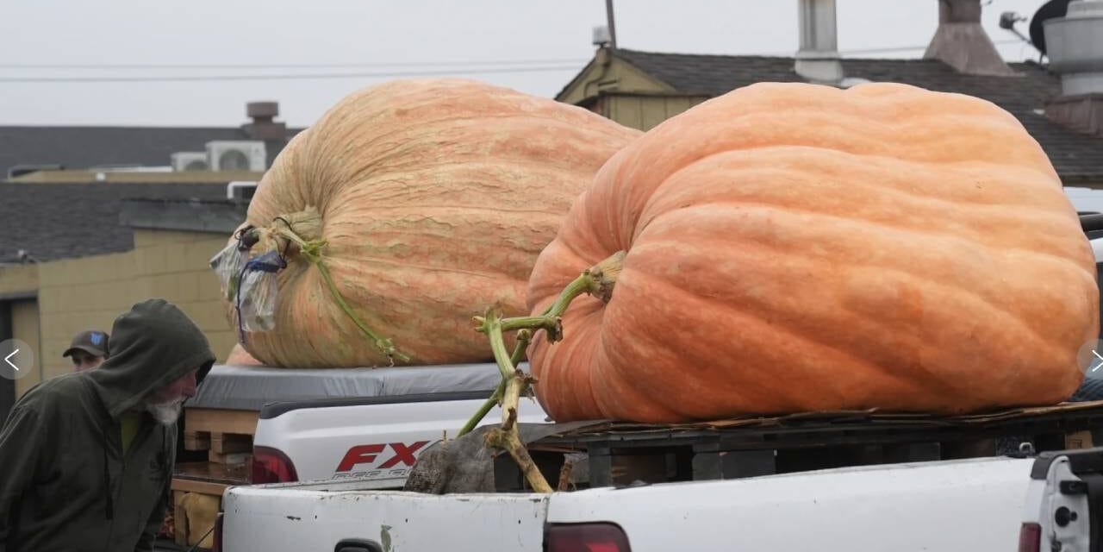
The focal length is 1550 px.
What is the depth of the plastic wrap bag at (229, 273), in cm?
641.8
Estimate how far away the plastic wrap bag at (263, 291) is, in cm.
631.6
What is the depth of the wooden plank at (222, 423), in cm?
596.9
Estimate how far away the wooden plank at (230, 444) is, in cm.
603.5
